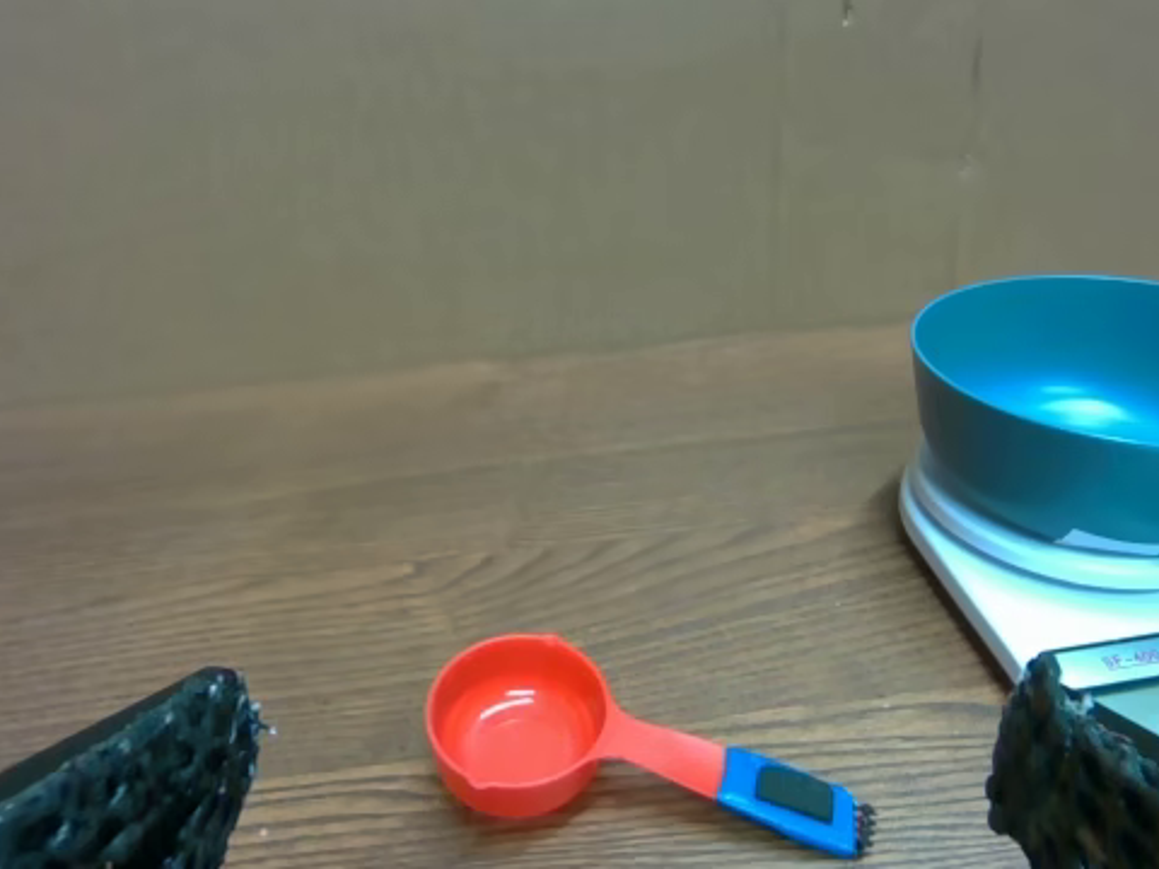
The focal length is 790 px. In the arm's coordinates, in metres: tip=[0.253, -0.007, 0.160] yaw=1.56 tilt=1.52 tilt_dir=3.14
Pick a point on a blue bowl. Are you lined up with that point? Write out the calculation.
Blue bowl: at (1143, 409)
Spot straight below the gripper: below the picture
Gap right in the picture ≈ 0.244 m
Gap up in the picture ≈ 0.276 m
Picture right, in the arm's axes = (cos(yaw), sin(yaw)) = (cos(1.56), sin(1.56)) = (0.011, 1.000)
Picture up, in the arm's axes = (-sin(yaw), cos(yaw)) = (-1.000, 0.011)
Move = gap right × picture right + gap up × picture up = 0.244 × (0.011, 1.000) + 0.276 × (-1.000, 0.011) = (-0.273, 0.247) m
New position = tip + move = (0.253, -0.007) + (-0.273, 0.247) = (-0.020, 0.240) m
Length of the move = √((-0.273)² + 0.247²) = 0.368 m
Lined up (within 0.02 m)? 0.368 ≥ 0.02, so no
